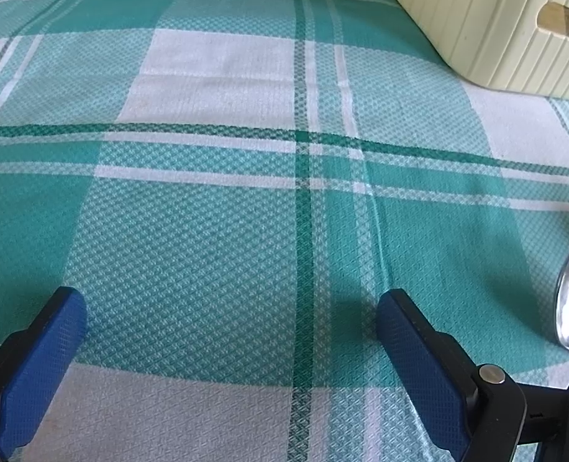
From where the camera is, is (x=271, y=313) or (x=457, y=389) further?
(x=271, y=313)

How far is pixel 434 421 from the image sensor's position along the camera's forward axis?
78mm

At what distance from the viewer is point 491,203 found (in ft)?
0.490

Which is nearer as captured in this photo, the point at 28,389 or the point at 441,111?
the point at 28,389

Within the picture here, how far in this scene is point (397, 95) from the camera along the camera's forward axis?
0.177m

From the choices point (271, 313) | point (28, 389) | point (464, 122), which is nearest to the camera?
point (28, 389)

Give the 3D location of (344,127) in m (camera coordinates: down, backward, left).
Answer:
(-0.044, -0.160, -0.027)

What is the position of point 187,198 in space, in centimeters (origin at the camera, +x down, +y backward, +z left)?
(-1.1, -13.3, 3.4)

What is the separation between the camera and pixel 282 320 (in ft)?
0.379

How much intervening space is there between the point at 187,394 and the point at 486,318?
10.3 centimetres

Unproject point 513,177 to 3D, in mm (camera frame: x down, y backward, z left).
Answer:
(-22, -159, -111)

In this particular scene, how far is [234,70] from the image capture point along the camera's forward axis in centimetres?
17.2

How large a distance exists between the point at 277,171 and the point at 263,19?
0.115 meters

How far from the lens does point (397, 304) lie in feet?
0.344

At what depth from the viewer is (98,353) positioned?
10.2 centimetres

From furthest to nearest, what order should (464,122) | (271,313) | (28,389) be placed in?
(464,122) > (271,313) > (28,389)

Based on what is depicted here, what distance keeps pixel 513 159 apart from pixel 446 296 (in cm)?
9.1

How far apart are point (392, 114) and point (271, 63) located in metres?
0.065

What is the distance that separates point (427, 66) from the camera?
0.196 meters

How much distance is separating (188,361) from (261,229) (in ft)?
0.165

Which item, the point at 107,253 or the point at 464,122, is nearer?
the point at 107,253

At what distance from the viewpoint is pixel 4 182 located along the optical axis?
125 millimetres

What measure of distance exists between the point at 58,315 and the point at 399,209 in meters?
0.120
